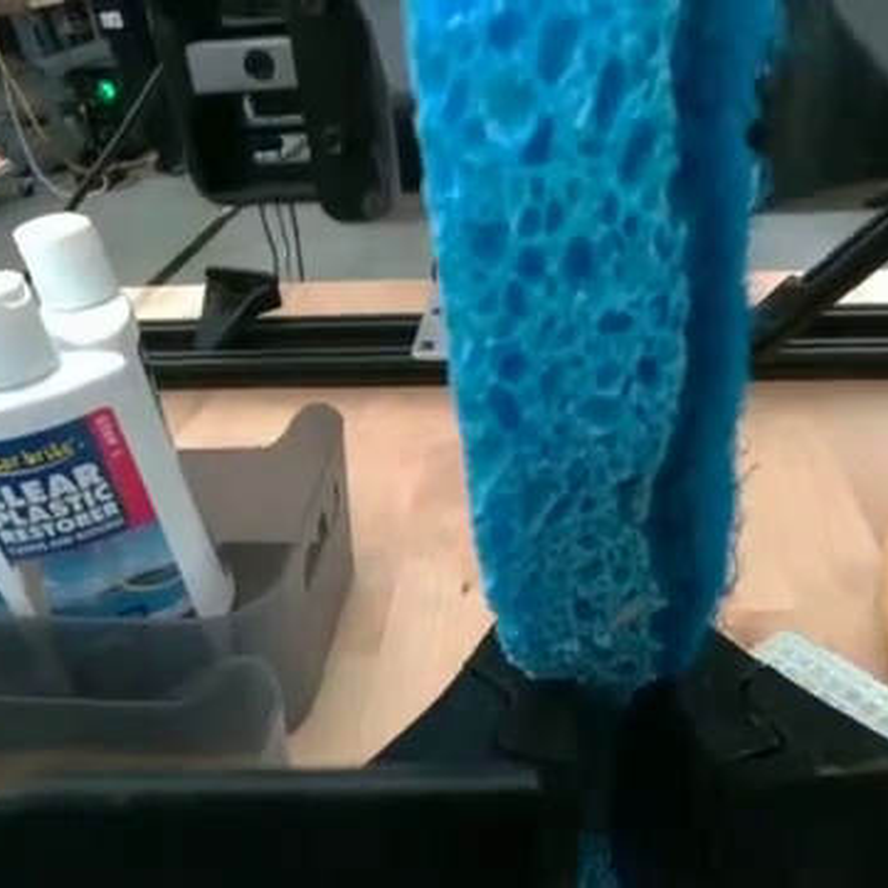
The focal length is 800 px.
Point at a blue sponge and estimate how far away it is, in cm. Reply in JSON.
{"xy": [583, 94], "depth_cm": 5.2}
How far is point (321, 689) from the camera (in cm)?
33.9
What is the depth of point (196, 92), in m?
0.158
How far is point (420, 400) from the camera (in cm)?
52.8
